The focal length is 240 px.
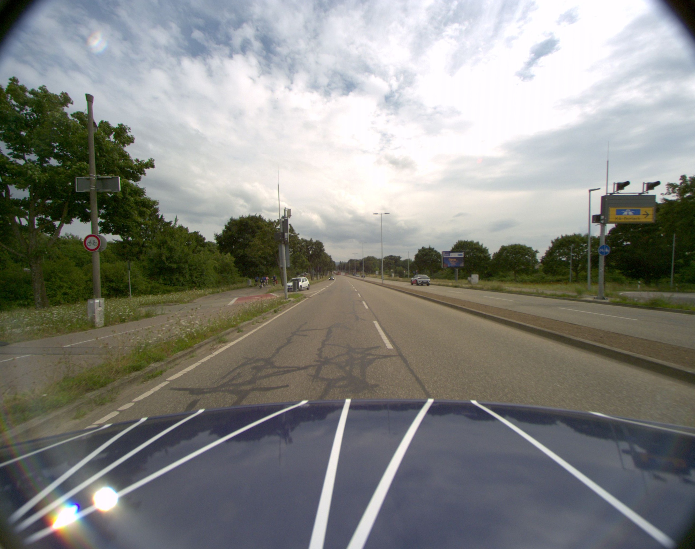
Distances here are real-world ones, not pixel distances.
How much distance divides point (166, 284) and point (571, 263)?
221 feet

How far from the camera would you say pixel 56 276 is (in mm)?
15589

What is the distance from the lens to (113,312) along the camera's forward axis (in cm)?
841

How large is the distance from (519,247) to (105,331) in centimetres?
7353

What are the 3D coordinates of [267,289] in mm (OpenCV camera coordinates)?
(-10313, 1595, 31096)

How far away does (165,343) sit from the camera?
498 centimetres

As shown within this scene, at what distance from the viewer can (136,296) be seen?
19.9 metres

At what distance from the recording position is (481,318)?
8.34 metres

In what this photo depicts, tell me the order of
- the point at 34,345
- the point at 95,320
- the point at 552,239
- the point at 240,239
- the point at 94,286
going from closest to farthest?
1. the point at 34,345
2. the point at 95,320
3. the point at 94,286
4. the point at 240,239
5. the point at 552,239

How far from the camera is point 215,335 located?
6.38 meters

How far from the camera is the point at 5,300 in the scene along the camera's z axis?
1391 cm

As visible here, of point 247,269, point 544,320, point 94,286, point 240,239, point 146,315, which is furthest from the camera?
point 240,239

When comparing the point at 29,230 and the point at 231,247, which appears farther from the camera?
the point at 231,247

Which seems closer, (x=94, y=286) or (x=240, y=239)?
(x=94, y=286)

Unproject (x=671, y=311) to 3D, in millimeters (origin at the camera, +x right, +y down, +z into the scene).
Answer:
(13641, 1443, 10336)

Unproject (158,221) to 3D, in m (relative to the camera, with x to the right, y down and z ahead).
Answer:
(-38.94, -11.34, 49.91)

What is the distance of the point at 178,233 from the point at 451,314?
1025 inches

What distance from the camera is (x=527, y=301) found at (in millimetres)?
15738

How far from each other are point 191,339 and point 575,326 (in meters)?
11.1

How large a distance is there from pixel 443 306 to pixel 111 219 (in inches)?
815

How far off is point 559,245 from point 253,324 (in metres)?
72.2

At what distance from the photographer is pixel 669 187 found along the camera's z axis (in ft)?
67.0

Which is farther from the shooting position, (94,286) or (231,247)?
(231,247)
